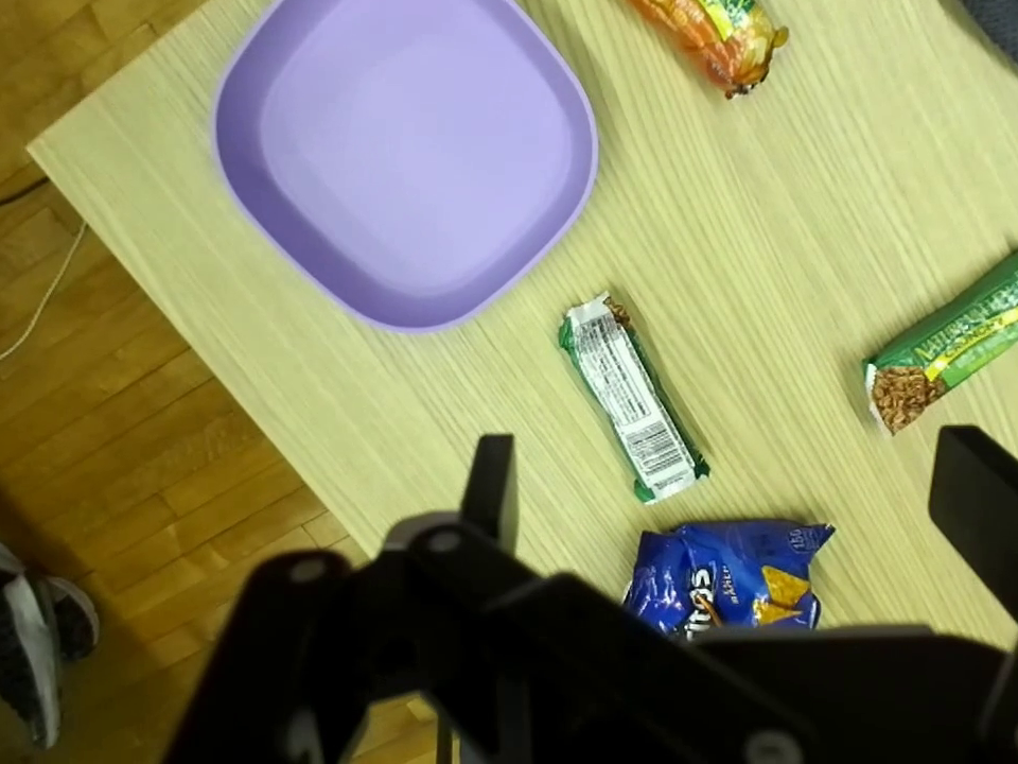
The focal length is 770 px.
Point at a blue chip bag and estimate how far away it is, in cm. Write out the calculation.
Position in the image: (731, 572)
Edge pixels: (629, 582), (810, 573)
Apparent size = √((810 − 629)² + (582 − 573)²) = 181 px
Real size ≈ 11.3 cm
Distance = focal length × real size ÷ apparent size = 770 × 11.3 ÷ 181 = 48.1 cm
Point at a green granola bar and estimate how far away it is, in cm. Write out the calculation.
Position in the image: (971, 341)
Edge pixels: (946, 303), (985, 364)
Apparent size = √((985 − 946)² + (364 − 303)²) = 72 px
Real size ≈ 4.1 cm
Distance = focal length × real size ÷ apparent size = 770 × 4.1 ÷ 72 = 43.8 cm
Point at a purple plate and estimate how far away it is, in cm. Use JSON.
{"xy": [414, 148], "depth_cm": 43.7}
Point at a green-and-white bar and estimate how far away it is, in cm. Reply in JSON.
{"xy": [631, 397], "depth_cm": 45.8}
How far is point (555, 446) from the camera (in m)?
0.50
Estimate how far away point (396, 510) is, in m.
0.52
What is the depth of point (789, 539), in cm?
48.7
